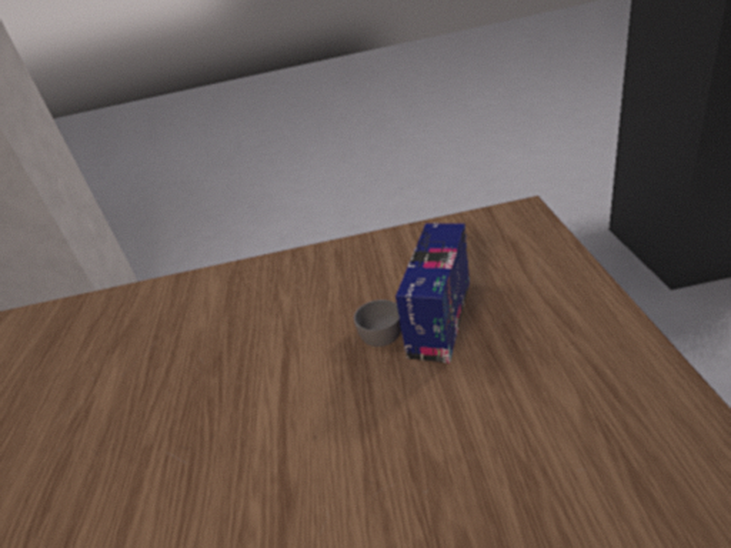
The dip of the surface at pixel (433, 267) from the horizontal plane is 0 degrees.
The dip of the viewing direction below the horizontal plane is 34 degrees.
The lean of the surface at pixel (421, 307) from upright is 0 degrees.
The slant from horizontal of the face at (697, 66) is 90 degrees.
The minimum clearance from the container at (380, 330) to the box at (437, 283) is 10 mm.
